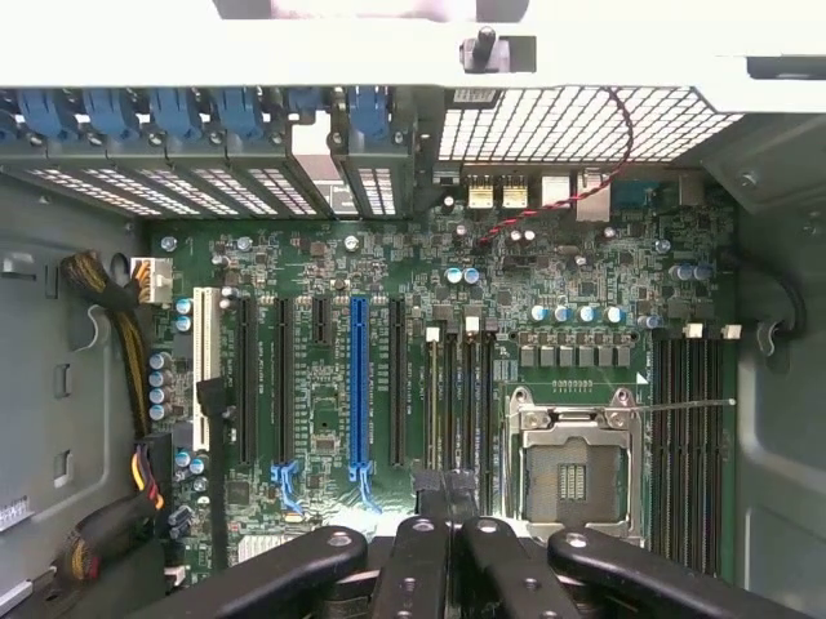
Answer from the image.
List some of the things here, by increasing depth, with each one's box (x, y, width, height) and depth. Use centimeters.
1. blue plastic latch: [150, 88, 53, 54]; 15.5 cm
2. blue plastic latch: [213, 88, 52, 51]; 15.5 cm
3. blue plastic latch: [347, 85, 41, 57]; 15.5 cm
4. blue plastic latch: [83, 89, 58, 53]; 15.5 cm
5. blue plastic latch: [18, 89, 62, 53]; 15.5 cm
6. blue plastic latch: [287, 88, 36, 25]; 16.1 cm
7. black cable bundle: [61, 251, 89, 187]; 21.0 cm
8. white connector slot: [192, 288, 29, 163]; 26.4 cm
9. black expansion slot: [234, 298, 24, 166]; 26.9 cm
10. black expansion slot: [311, 297, 22, 50]; 26.9 cm
11. black expansion slot: [388, 299, 20, 167]; 27.1 cm
12. black memory slot: [441, 333, 17, 138]; 27.1 cm
13. black expansion slot: [272, 298, 22, 166]; 27.2 cm
14. blue expansion slot: [350, 297, 20, 185]; 27.2 cm
15. green motherboard: [150, 182, 586, 397]; 27.2 cm
16. black memory slot: [461, 338, 17, 133]; 27.3 cm
17. black memory slot: [479, 333, 19, 182]; 27.5 cm
18. black expansion slot: [652, 339, 71, 236]; 27.7 cm

